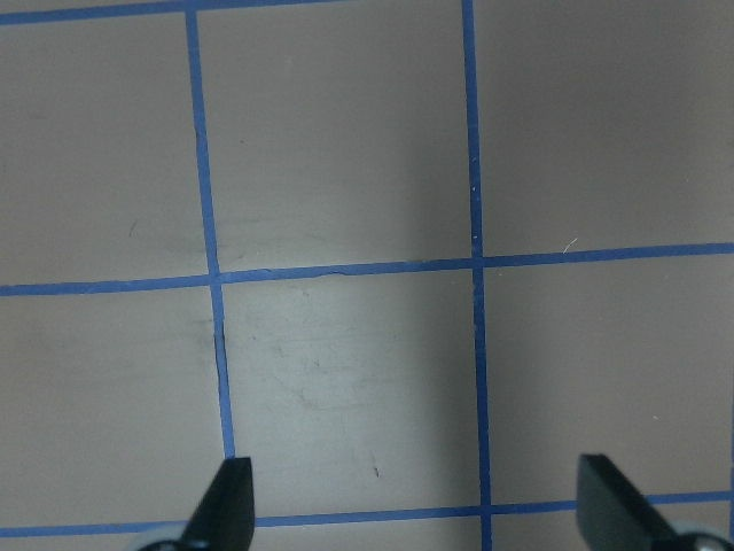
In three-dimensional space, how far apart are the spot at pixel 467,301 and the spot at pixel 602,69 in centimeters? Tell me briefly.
The distance is about 23.5 cm.
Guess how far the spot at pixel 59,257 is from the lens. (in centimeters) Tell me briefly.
About 48.4 cm from the camera.
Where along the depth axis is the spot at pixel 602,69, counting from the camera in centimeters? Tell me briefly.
46.4 cm, roughly.
